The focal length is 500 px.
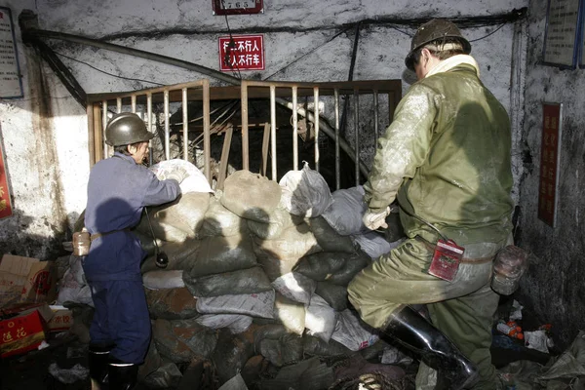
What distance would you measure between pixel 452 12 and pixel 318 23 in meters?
1.32

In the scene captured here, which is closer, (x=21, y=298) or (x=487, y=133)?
(x=487, y=133)

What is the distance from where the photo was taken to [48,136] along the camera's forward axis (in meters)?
5.19

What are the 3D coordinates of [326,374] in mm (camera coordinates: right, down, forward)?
(241, 1290, 3557)

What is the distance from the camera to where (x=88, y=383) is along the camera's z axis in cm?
375

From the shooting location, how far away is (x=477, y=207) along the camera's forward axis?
273 cm

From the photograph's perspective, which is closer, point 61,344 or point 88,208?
point 88,208

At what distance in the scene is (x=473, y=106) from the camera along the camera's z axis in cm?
271

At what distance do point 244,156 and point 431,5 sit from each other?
240cm

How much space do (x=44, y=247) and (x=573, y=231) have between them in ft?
16.3

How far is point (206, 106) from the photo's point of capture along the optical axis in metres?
4.30

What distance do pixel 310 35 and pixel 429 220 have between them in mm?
2884

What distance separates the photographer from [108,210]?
3.33m

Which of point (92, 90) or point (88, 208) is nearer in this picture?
point (88, 208)

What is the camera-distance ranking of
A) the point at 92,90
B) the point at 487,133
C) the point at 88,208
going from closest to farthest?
the point at 487,133, the point at 88,208, the point at 92,90

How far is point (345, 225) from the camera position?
3869mm

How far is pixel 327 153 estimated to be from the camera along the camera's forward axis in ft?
19.1

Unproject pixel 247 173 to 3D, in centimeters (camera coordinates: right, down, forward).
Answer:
(-37, -18, 401)

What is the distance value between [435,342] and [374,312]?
39 centimetres

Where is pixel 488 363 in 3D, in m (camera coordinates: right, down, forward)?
(1.21, 1.04, 3.06)

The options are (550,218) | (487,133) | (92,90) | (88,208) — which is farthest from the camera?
(92,90)

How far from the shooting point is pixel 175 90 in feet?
15.0

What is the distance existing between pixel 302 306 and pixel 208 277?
0.76 meters
